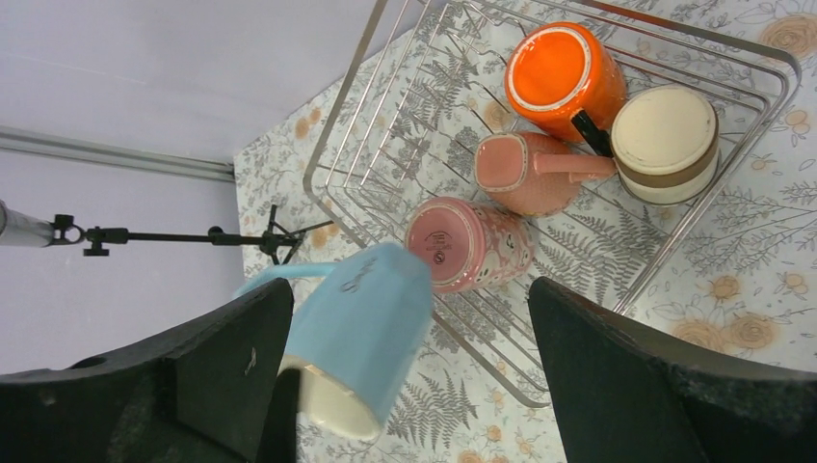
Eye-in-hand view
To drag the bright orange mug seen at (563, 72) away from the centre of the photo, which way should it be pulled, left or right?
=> right
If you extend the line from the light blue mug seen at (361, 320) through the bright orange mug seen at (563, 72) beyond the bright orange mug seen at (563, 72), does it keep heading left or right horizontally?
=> right
